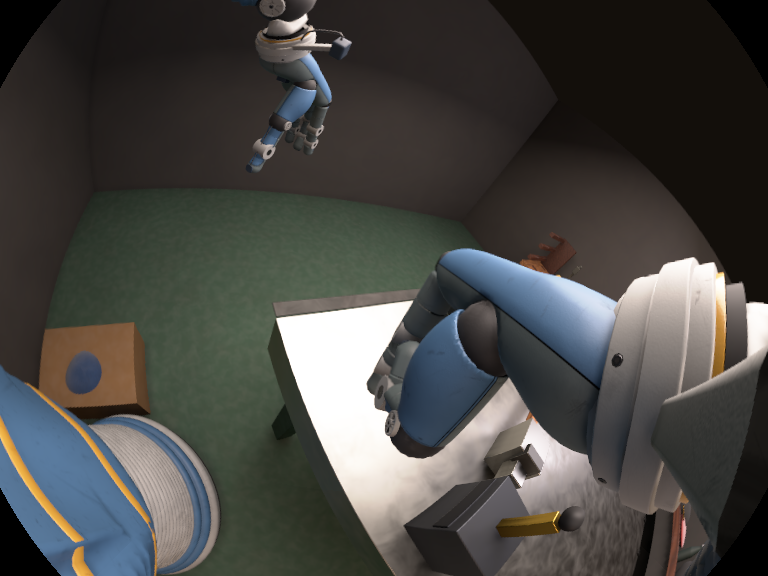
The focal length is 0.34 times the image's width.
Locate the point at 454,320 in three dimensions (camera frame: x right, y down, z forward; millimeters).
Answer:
(33, 15, 119)

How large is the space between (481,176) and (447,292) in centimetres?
332.8

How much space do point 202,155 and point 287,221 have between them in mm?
835

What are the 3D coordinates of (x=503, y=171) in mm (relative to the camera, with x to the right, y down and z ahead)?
(1590, -1550, 2984)

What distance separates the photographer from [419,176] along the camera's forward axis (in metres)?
2.53

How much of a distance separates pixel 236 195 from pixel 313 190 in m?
0.68

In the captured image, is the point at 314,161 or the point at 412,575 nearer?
the point at 412,575

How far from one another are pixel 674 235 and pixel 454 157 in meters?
2.61

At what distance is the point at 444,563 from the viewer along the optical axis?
21.1 cm

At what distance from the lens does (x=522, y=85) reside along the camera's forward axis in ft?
6.16

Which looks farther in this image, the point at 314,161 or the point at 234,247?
the point at 314,161

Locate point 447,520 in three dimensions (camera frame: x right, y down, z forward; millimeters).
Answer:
(82, 300, 235)

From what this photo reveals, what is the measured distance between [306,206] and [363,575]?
241.1 cm

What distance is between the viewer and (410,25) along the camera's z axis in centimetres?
115.5

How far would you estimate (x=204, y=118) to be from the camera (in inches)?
45.35

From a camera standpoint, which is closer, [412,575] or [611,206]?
[412,575]

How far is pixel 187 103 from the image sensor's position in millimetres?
1001

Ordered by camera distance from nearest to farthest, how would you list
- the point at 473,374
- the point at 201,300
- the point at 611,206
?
the point at 473,374 < the point at 201,300 < the point at 611,206

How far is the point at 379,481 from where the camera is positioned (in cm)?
31.7

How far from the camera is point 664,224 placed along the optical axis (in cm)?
150.0

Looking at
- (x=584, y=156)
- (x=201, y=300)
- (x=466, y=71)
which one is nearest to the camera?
(x=201, y=300)

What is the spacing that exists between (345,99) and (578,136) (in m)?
2.67

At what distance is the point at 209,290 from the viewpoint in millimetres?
1149
